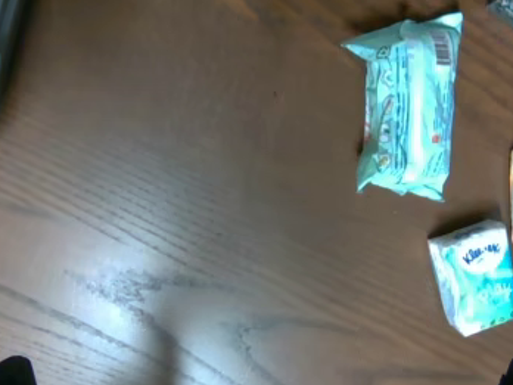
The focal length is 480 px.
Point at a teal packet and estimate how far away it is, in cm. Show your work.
Pixel: (406, 52)
Endpoints: (389, 189), (404, 21)
Span in the image = √((404 - 389)² + (189 - 21)²) = 169 px
Physical span ≈ 10.9 cm
Distance from the camera = focal length · physical span / span in the image = 480 · 10.9 / 169 = 31.0 cm
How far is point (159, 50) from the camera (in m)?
0.321
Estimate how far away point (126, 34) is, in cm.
31.8
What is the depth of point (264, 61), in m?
0.328
